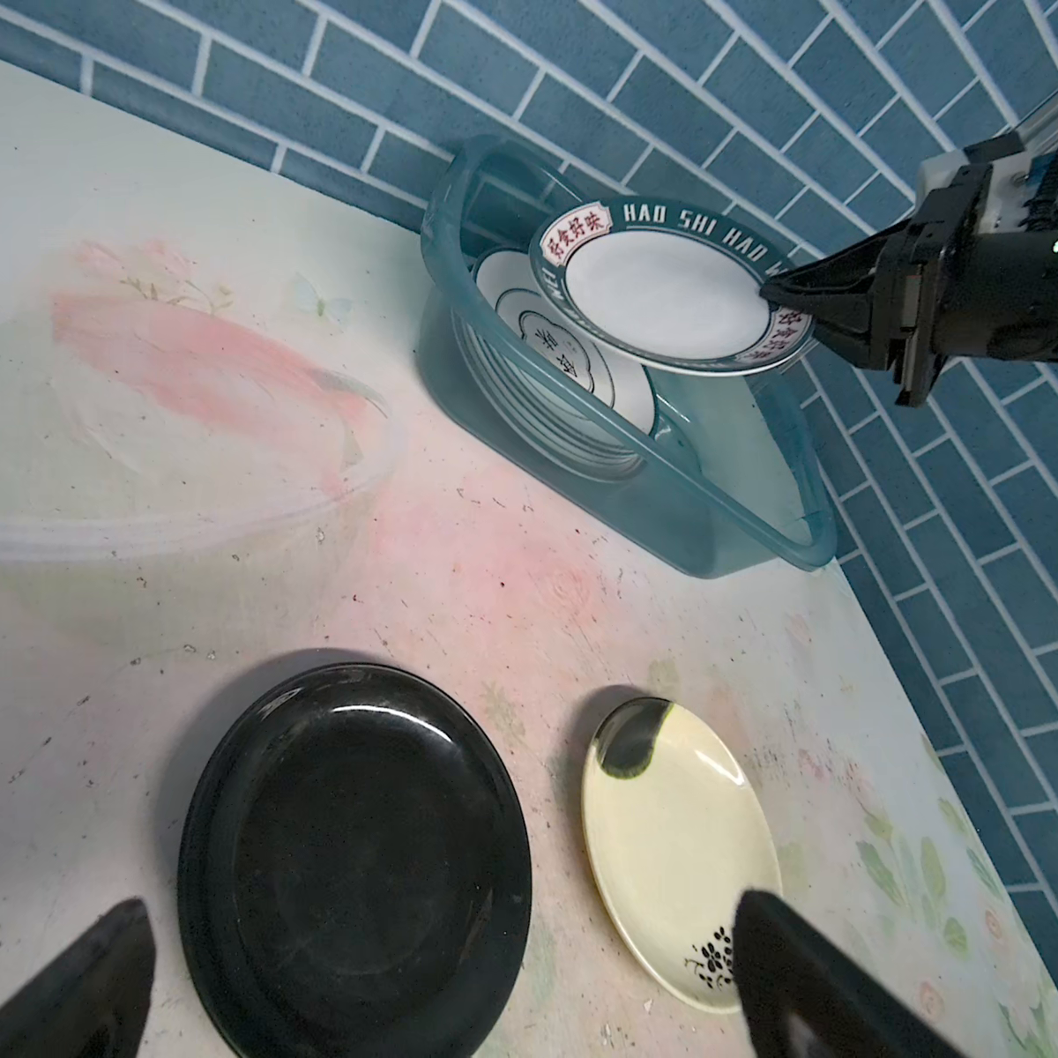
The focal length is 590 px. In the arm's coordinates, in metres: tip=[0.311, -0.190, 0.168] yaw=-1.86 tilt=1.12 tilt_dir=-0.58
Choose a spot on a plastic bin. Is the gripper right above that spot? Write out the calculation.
Plastic bin: pixel (625, 499)
Going straight down, the gripper lands at: (207, 961)
Error right in the picture ≈ 0.239 m
Error up in the picture ≈ 0.273 m
Picture right, in the arm's axes = (cos(yaw), sin(yaw)) = (cos(-1.86), sin(-1.86)) = (-0.285, -0.958)
Picture up, in the arm's axes = (-sin(yaw), cos(yaw)) = (0.958, -0.285)
Move = error right × picture right + error up × picture up = 0.239 × (-0.285, -0.958) + 0.273 × (0.958, -0.285) = (0.193, -0.307) m
Goal = tip + move = (0.311, -0.190) + (0.193, -0.307) = (0.504, -0.497) m
Length of the move = √(0.193² + (-0.307)²) = 0.363 m
Lined up (within 0.02 m)? 0.363 ≥ 0.02, so no
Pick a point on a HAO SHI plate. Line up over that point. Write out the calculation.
HAO SHI plate: pixel (661, 298)
Going straight down, the gripper lands at: (207, 961)
Error right in the picture ≈ 0.194 m
Error up in the picture ≈ 0.347 m
Picture right, in the arm's axes = (cos(yaw), sin(yaw)) = (cos(-1.86), sin(-1.86)) = (-0.285, -0.958)
Picture up, in the arm's axes = (-sin(yaw), cos(yaw)) = (0.958, -0.285)
Move = error right × picture right + error up × picture up = 0.194 × (-0.285, -0.958) + 0.347 × (0.958, -0.285) = (0.277, -0.285) m
Goal = tip + move = (0.311, -0.190) + (0.277, -0.285) = (0.588, -0.475) m
Length of the move = √(0.277² + (-0.285)²) = 0.397 m
Lined up before moving (within 0.02 m)? 0.397 ≥ 0.02, so no
